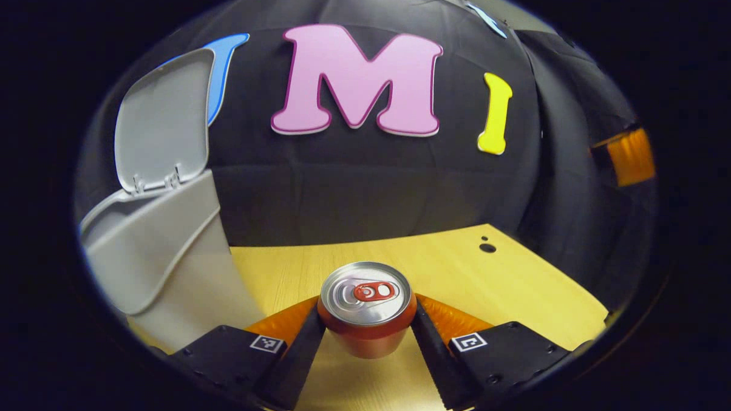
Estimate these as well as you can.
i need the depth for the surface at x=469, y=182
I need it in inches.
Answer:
20.2 inches
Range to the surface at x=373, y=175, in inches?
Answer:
17.3 inches
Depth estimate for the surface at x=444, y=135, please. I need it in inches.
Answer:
16.6 inches
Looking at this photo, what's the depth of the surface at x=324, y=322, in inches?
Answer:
4.1 inches
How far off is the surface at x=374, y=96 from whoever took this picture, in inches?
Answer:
13.2 inches
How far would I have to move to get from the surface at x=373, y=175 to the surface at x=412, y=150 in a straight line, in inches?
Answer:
4.5 inches
